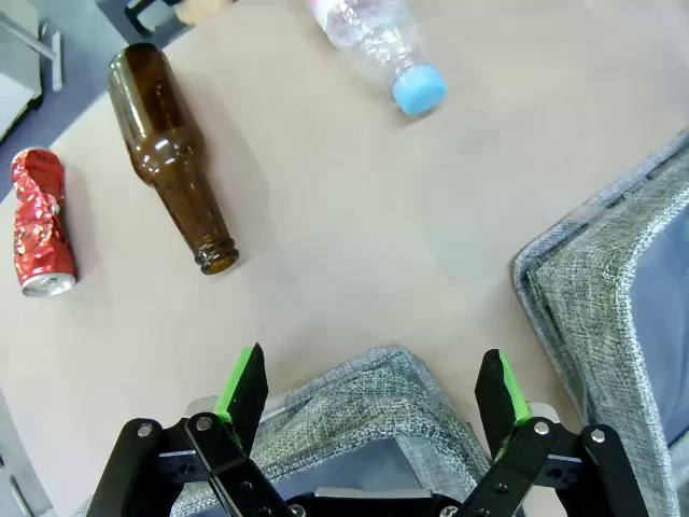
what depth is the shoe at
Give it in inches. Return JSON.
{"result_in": null}
Give the pixel coordinates of a crushed red can. Return JSON.
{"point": [41, 237]}
If you measured straight from the spot at x=281, y=46 to the spot at x=98, y=187 with a ruler, what would you get, in inches? Return JSON.
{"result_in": 7.6}
